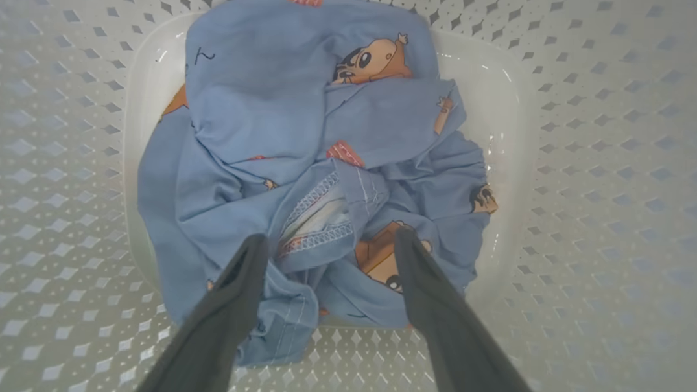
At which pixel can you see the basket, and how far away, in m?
[607,150], 0.137 m

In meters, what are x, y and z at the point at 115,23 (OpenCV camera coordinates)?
(-0.104, -0.077, 0.133)

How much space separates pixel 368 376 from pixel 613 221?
12.9 cm

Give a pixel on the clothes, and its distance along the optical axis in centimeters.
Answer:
(262, 98), 14.1 centimeters

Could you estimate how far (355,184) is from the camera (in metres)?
0.145

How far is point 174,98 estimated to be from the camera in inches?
6.11

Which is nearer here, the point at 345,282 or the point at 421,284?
the point at 421,284

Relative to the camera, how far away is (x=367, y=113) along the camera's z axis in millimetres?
146

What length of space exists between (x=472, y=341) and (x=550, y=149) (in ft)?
0.452

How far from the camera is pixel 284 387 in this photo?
15.1cm

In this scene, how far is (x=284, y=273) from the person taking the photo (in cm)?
14.3

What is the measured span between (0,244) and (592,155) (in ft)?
0.791

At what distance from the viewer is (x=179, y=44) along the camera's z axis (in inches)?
5.96

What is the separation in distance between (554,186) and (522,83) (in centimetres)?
5.6

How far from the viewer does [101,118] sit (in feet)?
0.484

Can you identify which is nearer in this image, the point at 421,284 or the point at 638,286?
the point at 421,284

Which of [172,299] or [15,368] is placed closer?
[15,368]

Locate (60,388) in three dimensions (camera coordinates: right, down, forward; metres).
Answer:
(-0.106, 0.072, 0.113)

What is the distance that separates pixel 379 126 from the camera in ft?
0.480
